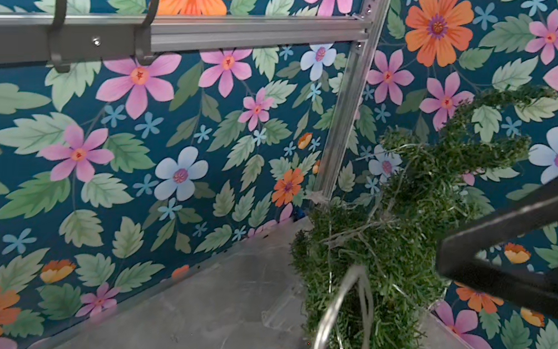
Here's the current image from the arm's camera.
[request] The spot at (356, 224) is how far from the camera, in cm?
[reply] 37 centimeters
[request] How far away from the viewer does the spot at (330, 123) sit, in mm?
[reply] 779 millimeters
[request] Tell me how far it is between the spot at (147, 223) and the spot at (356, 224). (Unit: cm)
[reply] 36 centimeters
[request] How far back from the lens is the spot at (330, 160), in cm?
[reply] 82 centimeters
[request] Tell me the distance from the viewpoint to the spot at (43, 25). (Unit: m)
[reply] 0.36 meters
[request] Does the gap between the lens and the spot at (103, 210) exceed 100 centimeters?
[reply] no
